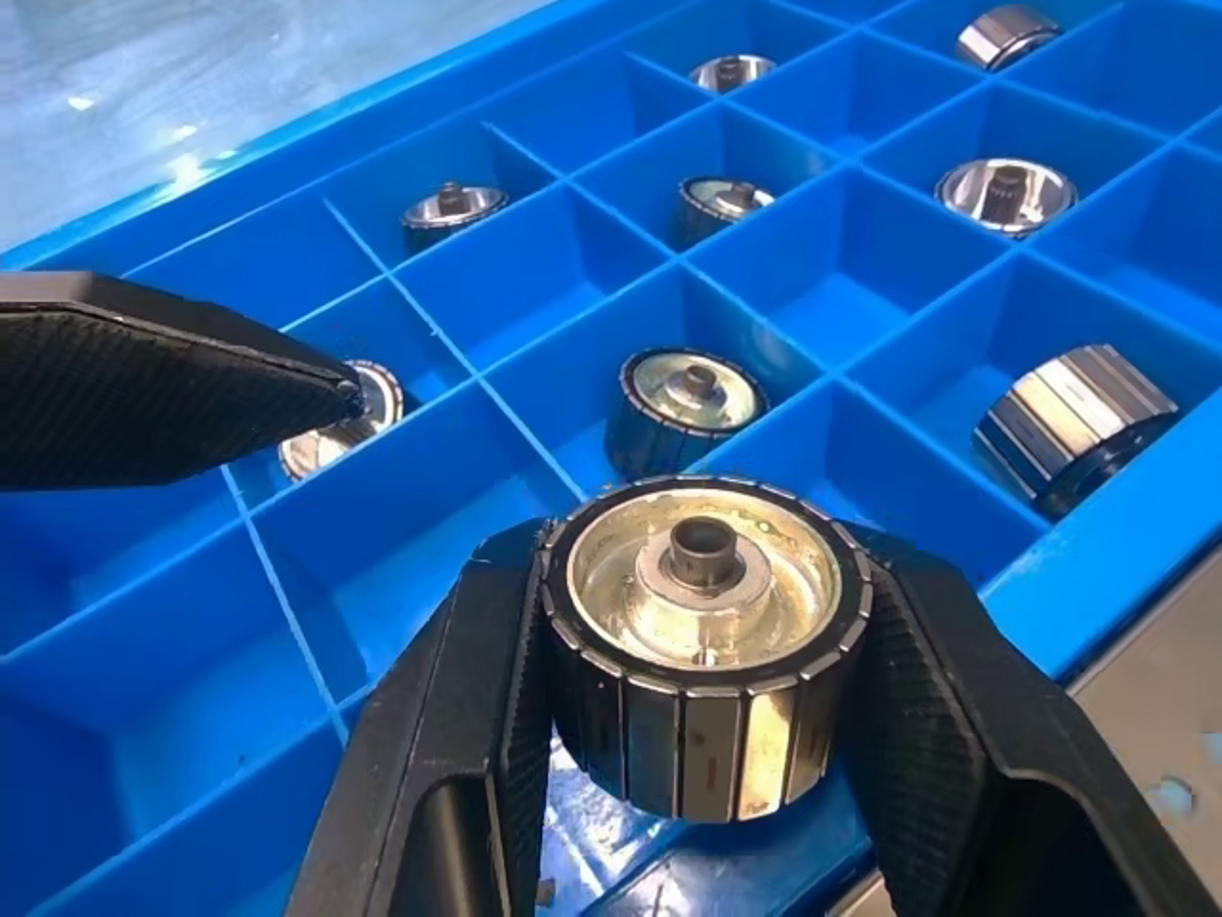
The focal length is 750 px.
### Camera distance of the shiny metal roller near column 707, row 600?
About 7.6 centimeters

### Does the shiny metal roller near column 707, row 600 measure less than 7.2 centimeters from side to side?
Yes

